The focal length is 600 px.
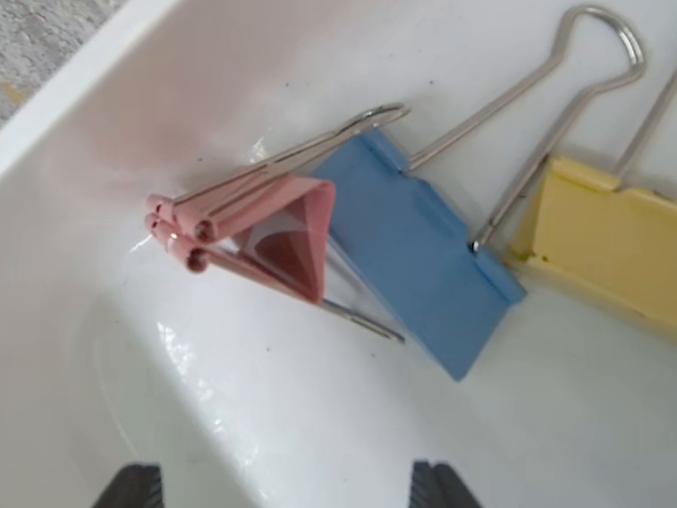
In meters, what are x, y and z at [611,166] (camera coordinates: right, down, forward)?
(0.060, -0.019, 0.138)

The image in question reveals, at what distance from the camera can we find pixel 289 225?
0.354 feet

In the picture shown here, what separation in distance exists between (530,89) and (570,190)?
0.076 feet

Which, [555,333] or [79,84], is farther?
[555,333]

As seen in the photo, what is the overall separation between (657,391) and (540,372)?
2.5 cm

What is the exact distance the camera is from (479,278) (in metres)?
0.14

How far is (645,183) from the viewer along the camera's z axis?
13.7 cm

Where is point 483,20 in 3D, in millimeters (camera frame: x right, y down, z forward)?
(33, -51, 135)

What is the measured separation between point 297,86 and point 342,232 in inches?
1.48

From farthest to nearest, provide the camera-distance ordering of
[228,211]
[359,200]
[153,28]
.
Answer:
[359,200] → [228,211] → [153,28]

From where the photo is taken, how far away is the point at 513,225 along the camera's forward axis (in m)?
0.14

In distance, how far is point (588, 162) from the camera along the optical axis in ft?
0.45

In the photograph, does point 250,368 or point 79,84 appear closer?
point 79,84

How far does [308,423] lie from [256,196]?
6.7 cm

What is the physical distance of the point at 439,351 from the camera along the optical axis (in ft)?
0.43

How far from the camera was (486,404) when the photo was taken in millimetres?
151

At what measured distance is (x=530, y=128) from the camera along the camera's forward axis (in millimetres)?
138

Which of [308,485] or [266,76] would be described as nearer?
[266,76]

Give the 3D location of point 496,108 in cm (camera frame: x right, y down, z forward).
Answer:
(3.5, -3.2, 13.6)

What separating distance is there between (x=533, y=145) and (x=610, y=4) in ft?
0.11

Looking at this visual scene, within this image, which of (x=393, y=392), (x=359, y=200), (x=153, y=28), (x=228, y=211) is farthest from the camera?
(x=393, y=392)

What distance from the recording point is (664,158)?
0.448 ft

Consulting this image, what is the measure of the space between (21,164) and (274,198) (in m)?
0.04
